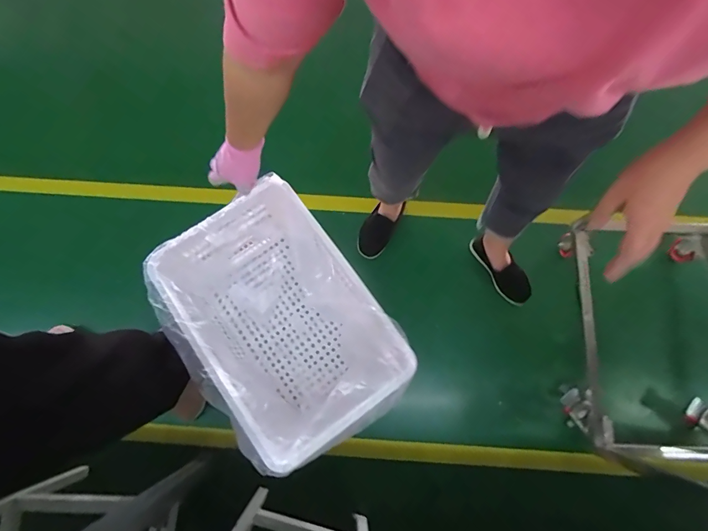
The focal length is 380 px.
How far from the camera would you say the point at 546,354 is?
1.103 m

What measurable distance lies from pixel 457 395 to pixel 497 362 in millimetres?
156

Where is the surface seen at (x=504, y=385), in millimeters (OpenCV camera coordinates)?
(441, 351, 1114)

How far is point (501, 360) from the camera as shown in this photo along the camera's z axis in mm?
1132

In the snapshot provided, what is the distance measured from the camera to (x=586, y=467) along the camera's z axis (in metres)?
1.018

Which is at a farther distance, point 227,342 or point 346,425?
point 227,342

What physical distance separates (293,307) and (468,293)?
531 mm

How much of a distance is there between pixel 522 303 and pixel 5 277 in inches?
66.39

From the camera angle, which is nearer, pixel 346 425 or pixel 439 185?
pixel 346 425

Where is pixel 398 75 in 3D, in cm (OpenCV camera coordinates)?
(6.4, -27.3, 54.6)

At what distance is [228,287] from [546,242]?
38.20 inches

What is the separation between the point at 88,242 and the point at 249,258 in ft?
2.536

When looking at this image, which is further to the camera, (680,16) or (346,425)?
(346,425)

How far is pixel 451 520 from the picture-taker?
4.951ft

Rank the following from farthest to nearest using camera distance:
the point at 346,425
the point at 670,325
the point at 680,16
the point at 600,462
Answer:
the point at 670,325
the point at 600,462
the point at 346,425
the point at 680,16

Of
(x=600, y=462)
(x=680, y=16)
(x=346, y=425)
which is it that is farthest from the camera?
(x=600, y=462)

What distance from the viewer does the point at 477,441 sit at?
3.581 ft

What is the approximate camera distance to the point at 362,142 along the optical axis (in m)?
1.053

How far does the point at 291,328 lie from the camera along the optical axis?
111.1 cm

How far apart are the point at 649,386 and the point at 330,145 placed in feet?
3.770

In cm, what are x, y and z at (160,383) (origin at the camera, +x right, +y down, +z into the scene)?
(-39.3, 24.0, 77.1)

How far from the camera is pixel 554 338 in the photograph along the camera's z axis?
3.635 ft

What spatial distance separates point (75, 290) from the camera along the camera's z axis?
1428 millimetres
